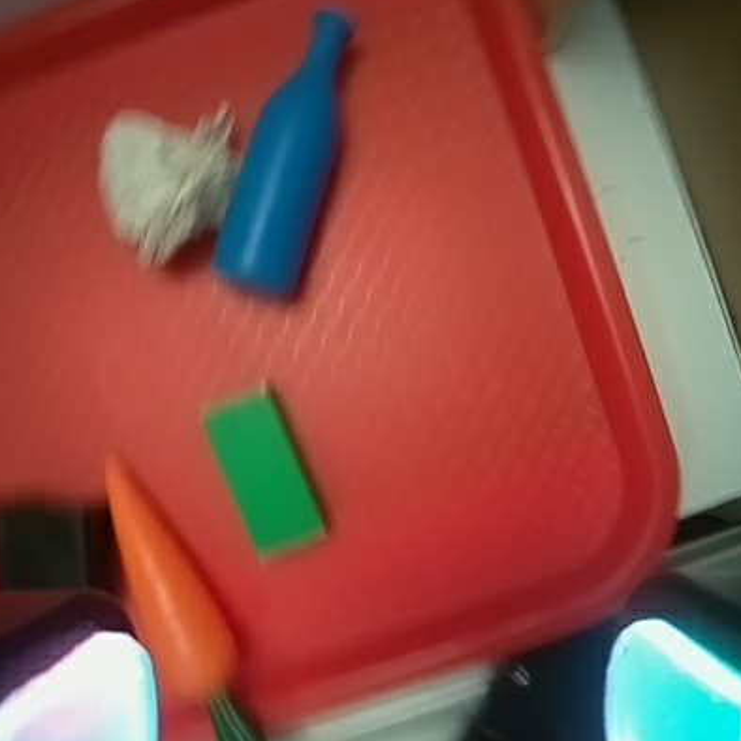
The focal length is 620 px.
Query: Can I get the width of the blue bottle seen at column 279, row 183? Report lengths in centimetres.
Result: Approximately 3.4 cm.
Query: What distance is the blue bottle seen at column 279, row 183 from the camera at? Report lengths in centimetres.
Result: Approximately 24.1 cm.
